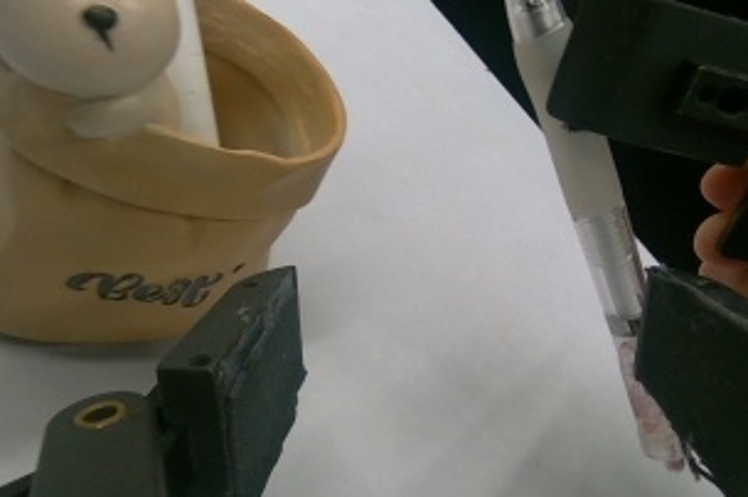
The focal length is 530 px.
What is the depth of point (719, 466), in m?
0.081
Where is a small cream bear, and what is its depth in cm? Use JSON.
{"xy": [92, 47], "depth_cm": 7.7}
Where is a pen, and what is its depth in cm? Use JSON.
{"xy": [540, 25], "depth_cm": 9.6}
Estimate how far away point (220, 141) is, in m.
0.164
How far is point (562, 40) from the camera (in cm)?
9.5
